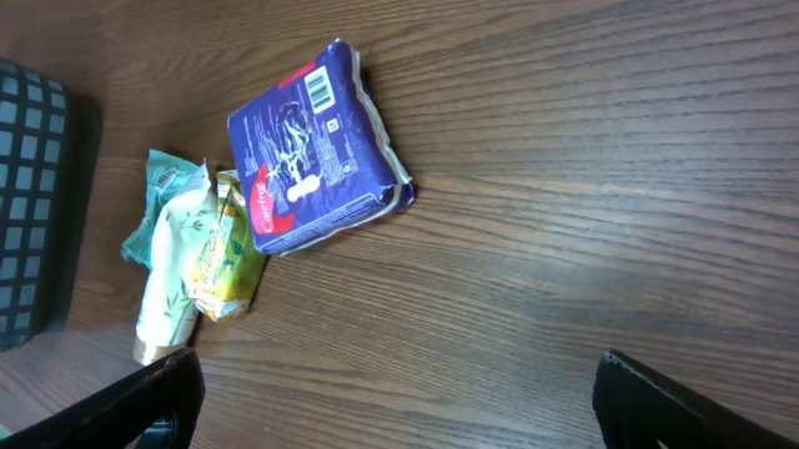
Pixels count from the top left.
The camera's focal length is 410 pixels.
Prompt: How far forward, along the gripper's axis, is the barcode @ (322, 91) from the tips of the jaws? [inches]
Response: 9.1

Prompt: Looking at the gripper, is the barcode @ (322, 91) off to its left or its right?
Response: left

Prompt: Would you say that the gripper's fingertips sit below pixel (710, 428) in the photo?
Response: no

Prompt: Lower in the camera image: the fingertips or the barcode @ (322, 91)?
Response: the fingertips

